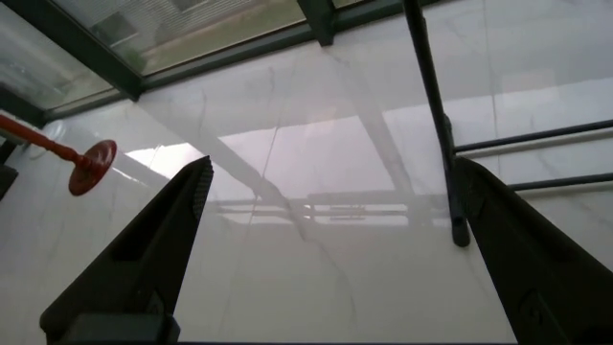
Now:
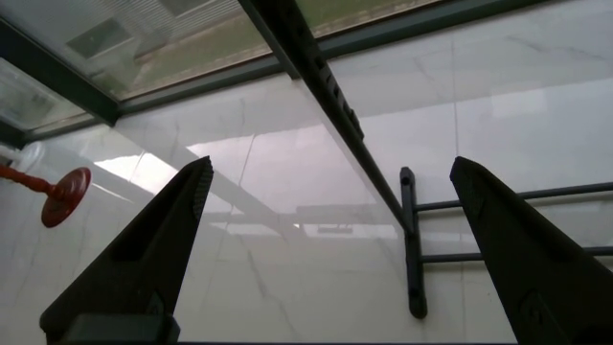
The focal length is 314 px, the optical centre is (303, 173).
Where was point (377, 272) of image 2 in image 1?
[419, 210]
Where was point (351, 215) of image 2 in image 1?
[389, 162]
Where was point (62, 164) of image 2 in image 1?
[85, 140]
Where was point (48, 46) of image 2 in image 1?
[78, 19]
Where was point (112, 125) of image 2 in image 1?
[136, 100]
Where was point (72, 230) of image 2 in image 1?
[100, 197]
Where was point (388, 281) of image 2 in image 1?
[430, 217]
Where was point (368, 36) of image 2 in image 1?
[398, 1]
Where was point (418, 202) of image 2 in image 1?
[456, 145]
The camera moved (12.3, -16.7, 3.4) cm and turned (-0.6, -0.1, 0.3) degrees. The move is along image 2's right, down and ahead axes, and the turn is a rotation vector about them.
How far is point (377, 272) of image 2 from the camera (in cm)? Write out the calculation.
In image 1: (419, 210)
Lens distortion: small
Without the rotation = (419, 210) rotated by (0.6, 0.1, -0.3) degrees = (420, 206)
Disparity in y = 206 - 272 = -66 px
Pixels from centre = 206 - 173 = 33 px
Depth = (focal length * move down - pixels from centre * move ahead) / disparity = (314 * (-16.7) - 33 * 3.4) / (-66) = (-5243.8 - 112.2) / (-66) = -5356 / (-66) = 81.2 cm
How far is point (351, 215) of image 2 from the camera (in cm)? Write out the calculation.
In image 1: (389, 162)
Lens distortion: small
Without the rotation = (389, 162) rotated by (0.6, 0.1, -0.3) degrees = (390, 158)
Disparity in y = 158 - 215 = -57 px
Pixels from centre = 158 - 173 = -15 px
Depth = (focal length * move down - pixels from centre * move ahead) / disparity = (314 * (-16.7) - (-15) * 3.4) / (-57) = (-5243.8 - (-51)) / (-57) = -5192.8 / (-57) = 91.1 cm
